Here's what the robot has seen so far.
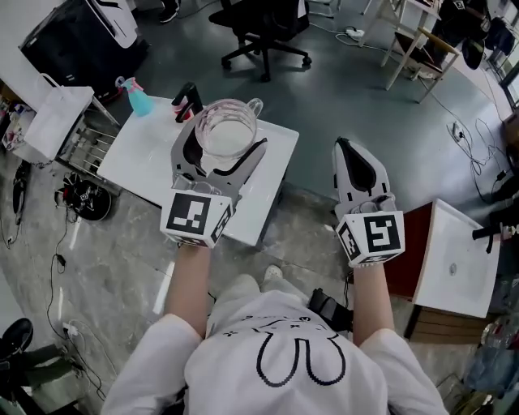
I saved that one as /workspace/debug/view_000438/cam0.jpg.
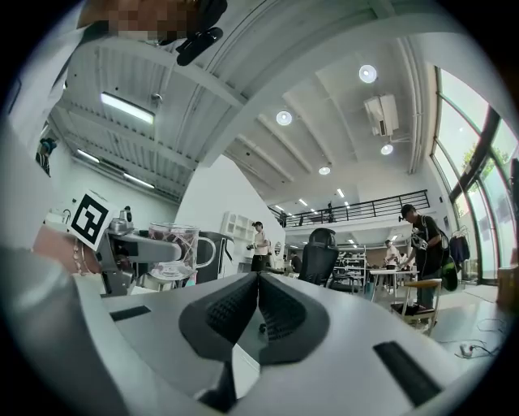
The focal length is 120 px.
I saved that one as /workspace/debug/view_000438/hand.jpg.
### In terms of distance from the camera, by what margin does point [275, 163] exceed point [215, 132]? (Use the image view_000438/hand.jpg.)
Close to 5.08 meters.

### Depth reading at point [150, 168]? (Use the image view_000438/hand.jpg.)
Its depth is about 2.94 meters.

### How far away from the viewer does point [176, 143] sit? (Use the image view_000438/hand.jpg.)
Roughly 2.03 meters.

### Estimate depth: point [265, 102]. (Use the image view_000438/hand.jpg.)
1.07 meters, roughly.

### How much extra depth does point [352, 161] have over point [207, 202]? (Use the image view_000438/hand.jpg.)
The gap is 2.65 meters.

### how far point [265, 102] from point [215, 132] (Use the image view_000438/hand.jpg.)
It's about 1.06 meters.

